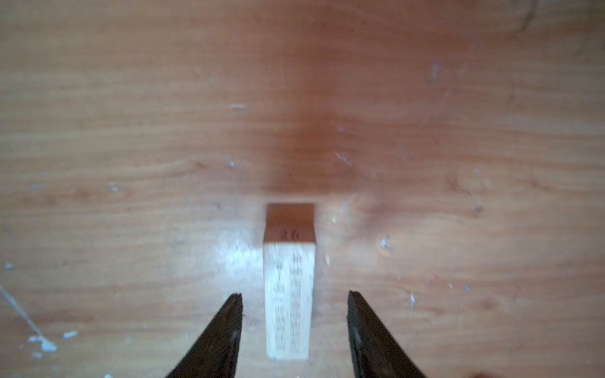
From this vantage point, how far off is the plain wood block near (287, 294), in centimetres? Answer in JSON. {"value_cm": 10.4}
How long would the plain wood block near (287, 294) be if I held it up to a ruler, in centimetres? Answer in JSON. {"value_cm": 8.6}
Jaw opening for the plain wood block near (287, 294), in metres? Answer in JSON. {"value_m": 0.024}
